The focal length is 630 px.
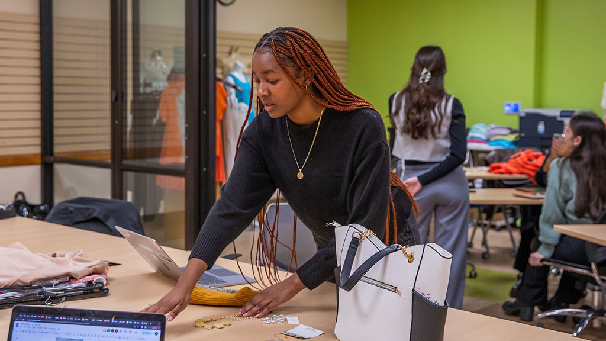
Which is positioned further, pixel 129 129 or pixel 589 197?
pixel 129 129

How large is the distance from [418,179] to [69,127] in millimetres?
3444

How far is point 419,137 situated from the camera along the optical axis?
363 centimetres

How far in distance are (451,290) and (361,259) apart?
2.39 meters

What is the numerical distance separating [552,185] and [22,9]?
4.65 metres

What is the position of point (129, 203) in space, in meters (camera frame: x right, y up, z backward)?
(-0.89, -0.17, -3.23)

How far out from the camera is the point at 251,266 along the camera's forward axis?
2035 mm

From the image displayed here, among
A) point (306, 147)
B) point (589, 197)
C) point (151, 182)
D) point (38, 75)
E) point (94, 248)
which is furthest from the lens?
point (38, 75)

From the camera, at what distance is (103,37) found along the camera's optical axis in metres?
5.11

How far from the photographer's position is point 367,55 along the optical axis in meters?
9.51

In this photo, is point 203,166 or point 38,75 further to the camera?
point 38,75

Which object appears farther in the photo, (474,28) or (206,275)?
(474,28)

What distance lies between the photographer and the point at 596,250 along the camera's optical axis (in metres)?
3.34

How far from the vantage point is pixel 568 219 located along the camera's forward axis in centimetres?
374

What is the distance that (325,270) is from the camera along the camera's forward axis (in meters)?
1.62

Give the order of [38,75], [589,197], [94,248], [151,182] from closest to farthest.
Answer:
[94,248] → [589,197] → [151,182] → [38,75]

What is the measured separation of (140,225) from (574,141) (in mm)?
2557

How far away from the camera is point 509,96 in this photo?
8.00 m

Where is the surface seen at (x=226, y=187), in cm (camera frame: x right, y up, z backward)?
(-21, -5, -178)

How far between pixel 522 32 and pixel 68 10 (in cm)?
532

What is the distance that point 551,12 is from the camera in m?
7.83

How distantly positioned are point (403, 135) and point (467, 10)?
5.24 metres

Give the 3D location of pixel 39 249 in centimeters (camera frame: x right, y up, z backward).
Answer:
(-99, -30, -237)
